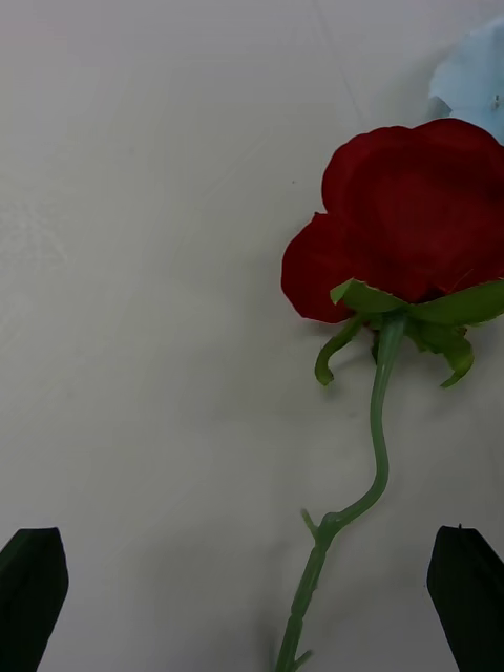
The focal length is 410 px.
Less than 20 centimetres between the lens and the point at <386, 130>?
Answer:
Yep.
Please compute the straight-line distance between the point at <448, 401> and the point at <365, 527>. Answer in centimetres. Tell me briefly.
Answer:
6.9 centimetres
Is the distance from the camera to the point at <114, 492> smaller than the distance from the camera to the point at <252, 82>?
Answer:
Yep.
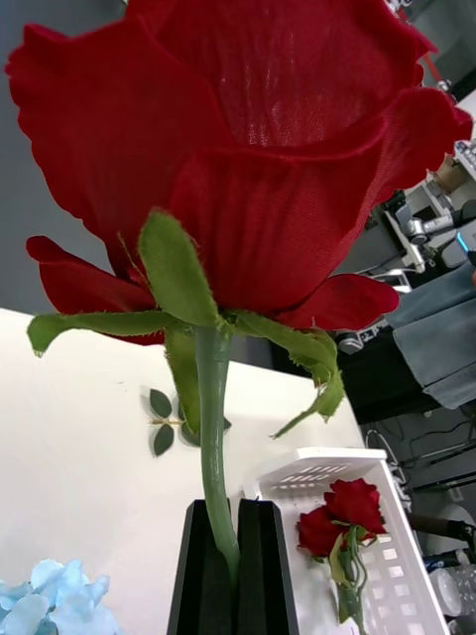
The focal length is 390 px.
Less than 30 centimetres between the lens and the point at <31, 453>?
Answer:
Nope.
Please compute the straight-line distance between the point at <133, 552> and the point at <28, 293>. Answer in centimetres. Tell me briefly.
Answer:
119.2 centimetres
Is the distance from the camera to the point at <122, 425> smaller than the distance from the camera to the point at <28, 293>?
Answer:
Yep.
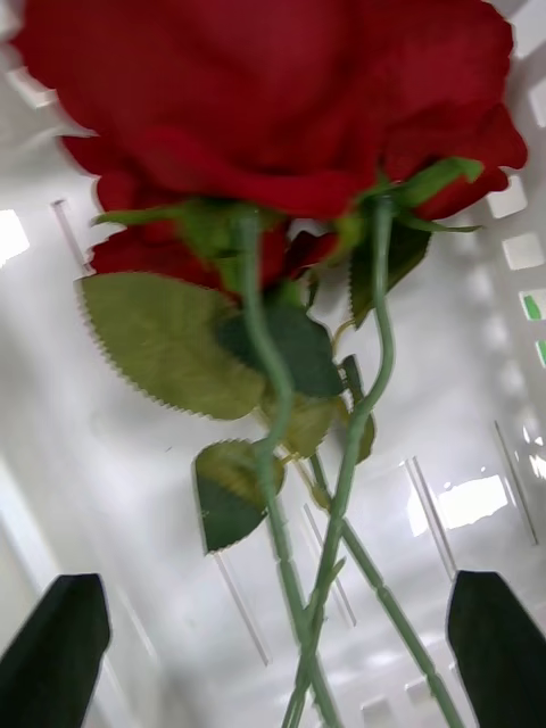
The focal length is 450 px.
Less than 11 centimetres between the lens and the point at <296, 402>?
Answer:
Nope.
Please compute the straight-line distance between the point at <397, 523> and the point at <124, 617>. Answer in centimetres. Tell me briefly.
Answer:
14.4 centimetres
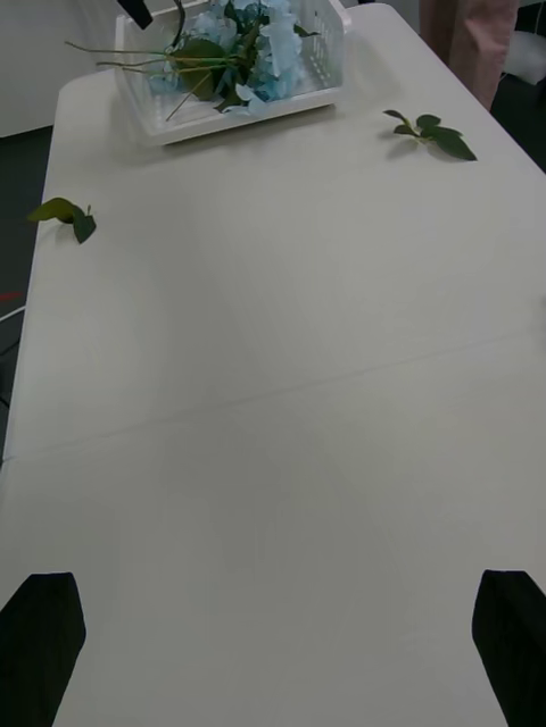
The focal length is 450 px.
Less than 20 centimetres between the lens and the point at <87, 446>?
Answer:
Nope.
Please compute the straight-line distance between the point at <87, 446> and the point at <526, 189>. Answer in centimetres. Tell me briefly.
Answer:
63.4 centimetres
